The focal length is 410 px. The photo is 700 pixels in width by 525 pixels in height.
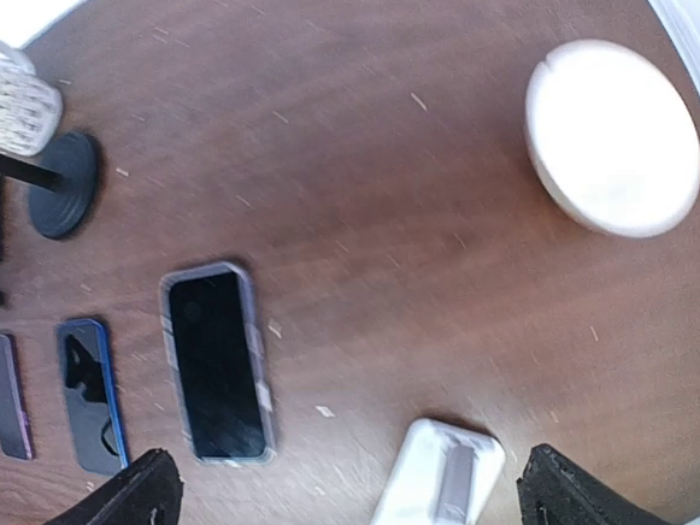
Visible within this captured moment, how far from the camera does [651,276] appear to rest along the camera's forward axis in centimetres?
24.0

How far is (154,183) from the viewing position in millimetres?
319

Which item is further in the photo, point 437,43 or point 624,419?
point 437,43

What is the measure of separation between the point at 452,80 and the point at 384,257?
144 millimetres

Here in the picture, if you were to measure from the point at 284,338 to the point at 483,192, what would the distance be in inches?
6.81

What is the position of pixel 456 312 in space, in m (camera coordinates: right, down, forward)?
(0.071, 0.033, 0.265)

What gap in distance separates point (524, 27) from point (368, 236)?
216mm

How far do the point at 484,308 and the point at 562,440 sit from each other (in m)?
0.112

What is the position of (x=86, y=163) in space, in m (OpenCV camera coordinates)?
(-0.248, -0.093, 0.322)

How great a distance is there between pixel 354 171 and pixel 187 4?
26.7 cm

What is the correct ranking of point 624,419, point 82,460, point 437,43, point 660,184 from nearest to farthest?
point 660,184
point 624,419
point 437,43
point 82,460

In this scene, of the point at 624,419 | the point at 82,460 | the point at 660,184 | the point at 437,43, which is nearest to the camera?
the point at 660,184

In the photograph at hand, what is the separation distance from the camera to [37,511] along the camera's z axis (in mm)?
322

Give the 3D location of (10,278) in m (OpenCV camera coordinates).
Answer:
(-0.385, 0.020, 0.352)

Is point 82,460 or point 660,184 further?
point 82,460

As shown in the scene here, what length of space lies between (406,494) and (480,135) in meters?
0.257

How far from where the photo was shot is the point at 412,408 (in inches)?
10.38

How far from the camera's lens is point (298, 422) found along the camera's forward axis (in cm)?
27.8

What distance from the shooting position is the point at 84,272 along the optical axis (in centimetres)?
32.7

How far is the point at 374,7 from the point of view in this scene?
298mm

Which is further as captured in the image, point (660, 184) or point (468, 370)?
point (468, 370)

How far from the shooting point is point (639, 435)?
0.229 m

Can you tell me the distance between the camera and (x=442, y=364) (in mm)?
263
